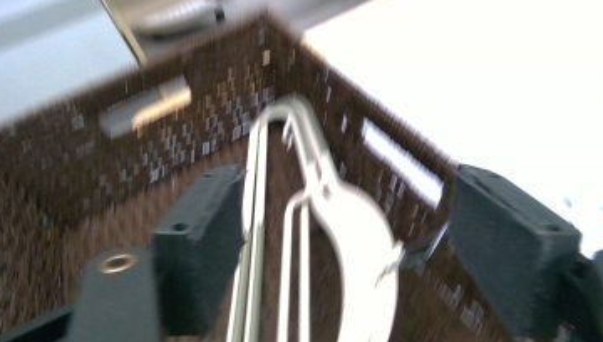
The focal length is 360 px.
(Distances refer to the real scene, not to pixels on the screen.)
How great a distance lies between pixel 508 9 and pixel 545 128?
0.717ft

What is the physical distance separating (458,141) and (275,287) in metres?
0.214

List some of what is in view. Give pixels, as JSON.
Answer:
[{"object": "hangers", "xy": [355, 227]}]

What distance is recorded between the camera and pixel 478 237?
8.6 centimetres

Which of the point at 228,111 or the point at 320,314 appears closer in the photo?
the point at 320,314

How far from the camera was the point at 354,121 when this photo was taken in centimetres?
26.0

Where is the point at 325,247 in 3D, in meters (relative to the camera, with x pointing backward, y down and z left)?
(-0.294, 0.062, -0.020)

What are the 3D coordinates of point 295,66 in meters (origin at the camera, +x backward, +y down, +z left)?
(-0.307, -0.088, 0.005)

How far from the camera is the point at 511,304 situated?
2.96 inches

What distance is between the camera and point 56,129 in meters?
0.294

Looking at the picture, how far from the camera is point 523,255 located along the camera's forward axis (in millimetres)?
71

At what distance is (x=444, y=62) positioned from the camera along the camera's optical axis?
1.369ft

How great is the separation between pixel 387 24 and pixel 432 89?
0.154 metres

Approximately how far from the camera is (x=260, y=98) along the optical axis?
37.5 cm

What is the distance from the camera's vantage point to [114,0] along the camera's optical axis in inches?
47.85

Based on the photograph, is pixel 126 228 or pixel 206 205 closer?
pixel 206 205

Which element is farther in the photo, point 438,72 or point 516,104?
point 438,72
